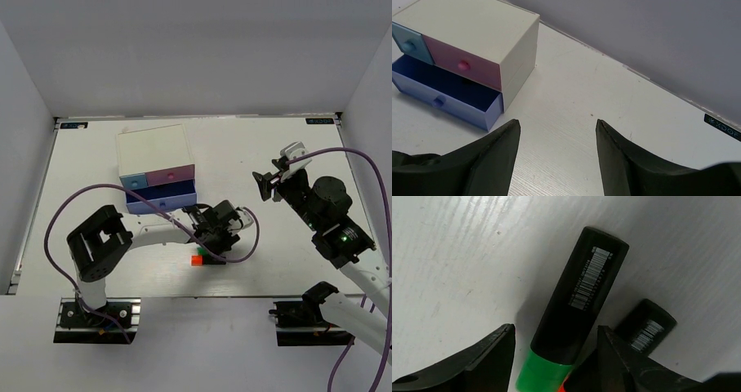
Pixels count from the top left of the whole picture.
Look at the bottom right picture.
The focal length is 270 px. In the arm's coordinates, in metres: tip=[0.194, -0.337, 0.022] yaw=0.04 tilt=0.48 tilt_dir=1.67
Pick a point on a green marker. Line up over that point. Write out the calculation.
Green marker: at (570, 316)
Spot straight below the gripper: (554, 331)
Error right in the picture: about 0.008 m
Error up in the picture: about 0.012 m
Picture right, in the arm's axes = (cos(yaw), sin(yaw)) = (cos(0.04), sin(0.04)) = (0.999, 0.040)
Picture up, in the arm's axes = (-sin(yaw), cos(yaw)) = (-0.040, 0.999)
Move = error right * picture right + error up * picture up = 0.008 * (0.999, 0.040) + 0.012 * (-0.040, 0.999) = (0.008, 0.012) m
New position = tip + move = (0.194, -0.337) + (0.008, 0.012) = (0.202, -0.325) m
Distance to move = sqrt(0.008^2 + 0.012^2) = 0.014 m
Lined up to begin with (within 0.02 m)? 0.014 < 0.02, so yes
